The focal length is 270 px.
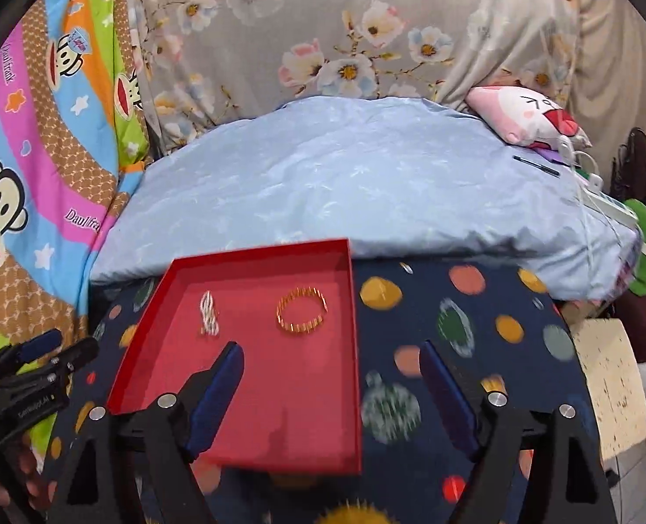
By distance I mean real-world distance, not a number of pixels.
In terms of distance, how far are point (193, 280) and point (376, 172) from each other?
36.8cm

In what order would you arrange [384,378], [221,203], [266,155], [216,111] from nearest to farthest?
[384,378], [221,203], [266,155], [216,111]

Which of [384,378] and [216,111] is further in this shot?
[216,111]

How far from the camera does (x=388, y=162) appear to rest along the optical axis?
51.5 cm

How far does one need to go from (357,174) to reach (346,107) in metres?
0.539

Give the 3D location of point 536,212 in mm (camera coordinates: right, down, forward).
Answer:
(355, -88, 344)

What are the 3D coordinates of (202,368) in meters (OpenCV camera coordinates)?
(-0.131, 0.113, 0.255)

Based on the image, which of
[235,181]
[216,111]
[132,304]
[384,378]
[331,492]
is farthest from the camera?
[216,111]

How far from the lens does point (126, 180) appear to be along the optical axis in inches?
24.20

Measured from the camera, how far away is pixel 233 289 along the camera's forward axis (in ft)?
1.120

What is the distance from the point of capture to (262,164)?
0.583 m

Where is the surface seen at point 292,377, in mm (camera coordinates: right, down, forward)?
(-29, 109, 240)

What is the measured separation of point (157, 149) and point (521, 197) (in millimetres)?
1178

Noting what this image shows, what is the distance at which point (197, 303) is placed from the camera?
1.087 ft

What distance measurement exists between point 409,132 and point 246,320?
2.189 ft

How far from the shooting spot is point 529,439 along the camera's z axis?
0.158 feet

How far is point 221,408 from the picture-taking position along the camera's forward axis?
8.2 cm

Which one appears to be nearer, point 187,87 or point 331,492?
point 331,492

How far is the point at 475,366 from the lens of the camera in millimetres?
216

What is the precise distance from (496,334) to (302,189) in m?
0.368

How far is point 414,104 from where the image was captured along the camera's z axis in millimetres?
847

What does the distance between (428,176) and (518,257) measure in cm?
22.1

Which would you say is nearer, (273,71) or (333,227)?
(333,227)
